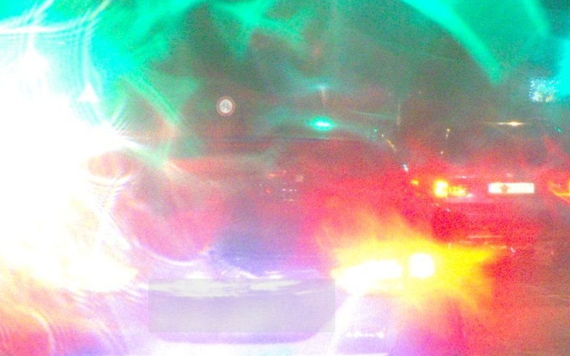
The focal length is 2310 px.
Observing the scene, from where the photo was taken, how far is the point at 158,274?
7944 mm

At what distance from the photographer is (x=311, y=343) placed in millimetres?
7930

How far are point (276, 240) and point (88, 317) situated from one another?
0.70 m

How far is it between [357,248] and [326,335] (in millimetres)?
317

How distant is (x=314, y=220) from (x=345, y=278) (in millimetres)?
228

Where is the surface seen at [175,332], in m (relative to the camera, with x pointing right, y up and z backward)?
(-0.37, -0.53, -7.94)

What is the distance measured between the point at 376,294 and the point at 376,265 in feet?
0.33

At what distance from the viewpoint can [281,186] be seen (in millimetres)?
8018

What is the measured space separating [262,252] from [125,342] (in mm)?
561

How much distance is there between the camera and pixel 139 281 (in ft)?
26.1

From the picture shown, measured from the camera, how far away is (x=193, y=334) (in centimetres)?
793

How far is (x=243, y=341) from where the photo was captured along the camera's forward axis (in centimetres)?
797

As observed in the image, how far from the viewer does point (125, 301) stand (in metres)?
7.95

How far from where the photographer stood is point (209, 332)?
7.95 metres

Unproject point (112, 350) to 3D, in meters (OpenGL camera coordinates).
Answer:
(-0.59, -0.59, -7.95)

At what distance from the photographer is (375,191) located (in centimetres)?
798

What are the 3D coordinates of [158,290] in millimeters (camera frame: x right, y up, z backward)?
(-435, -382, -7949)
